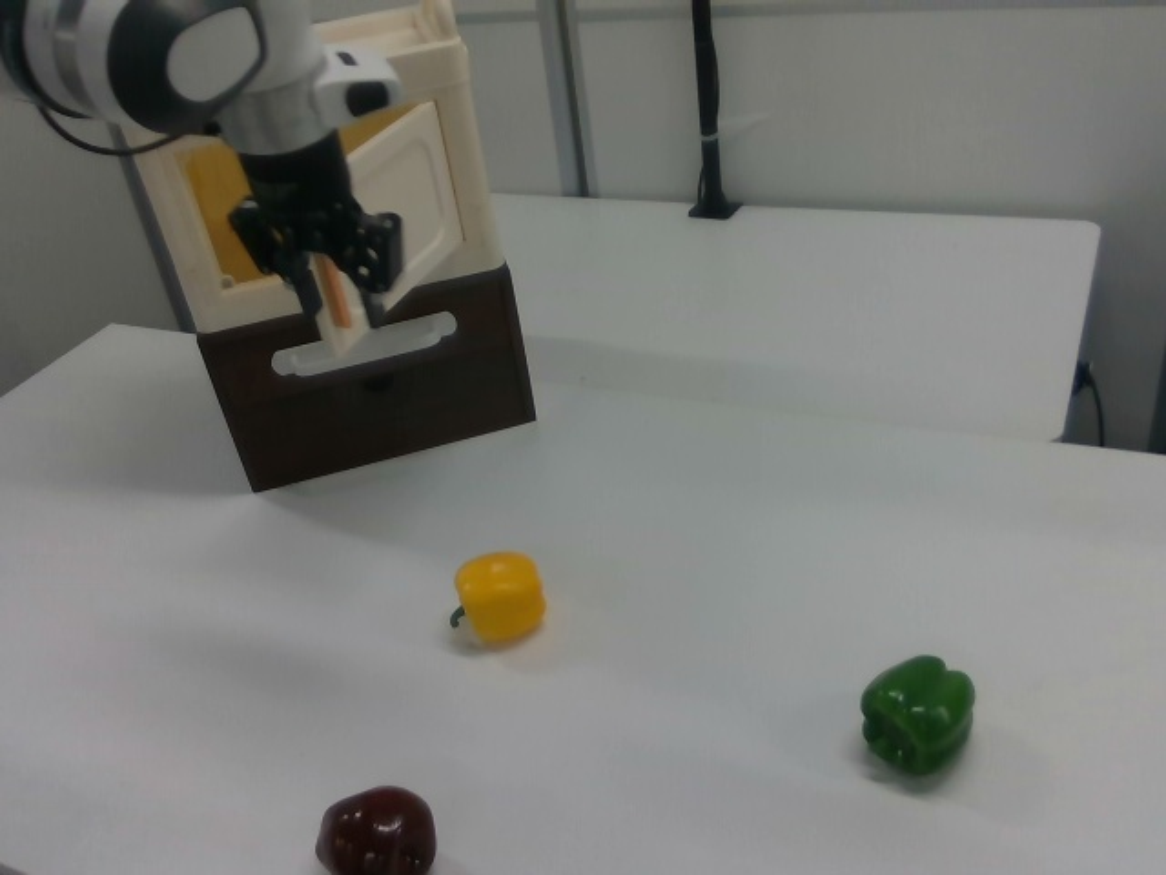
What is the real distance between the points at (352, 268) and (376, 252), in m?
0.028
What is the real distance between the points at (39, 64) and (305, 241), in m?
0.241
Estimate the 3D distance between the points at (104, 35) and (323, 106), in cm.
16.4
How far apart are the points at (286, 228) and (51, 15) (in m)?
0.236
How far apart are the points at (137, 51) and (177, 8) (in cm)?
3.5
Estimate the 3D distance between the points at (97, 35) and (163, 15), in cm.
3.8
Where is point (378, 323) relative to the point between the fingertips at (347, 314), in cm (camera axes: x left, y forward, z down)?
-2.9, -1.7, 0.9
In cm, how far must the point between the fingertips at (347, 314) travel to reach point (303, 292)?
4.0
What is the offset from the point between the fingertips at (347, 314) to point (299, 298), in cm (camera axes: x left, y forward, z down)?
3.7, -1.3, -1.2
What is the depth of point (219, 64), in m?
0.670
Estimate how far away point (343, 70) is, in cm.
77.7
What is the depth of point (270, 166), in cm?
78.6
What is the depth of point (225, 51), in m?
0.670
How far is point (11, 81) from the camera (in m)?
0.690
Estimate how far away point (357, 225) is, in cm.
84.3
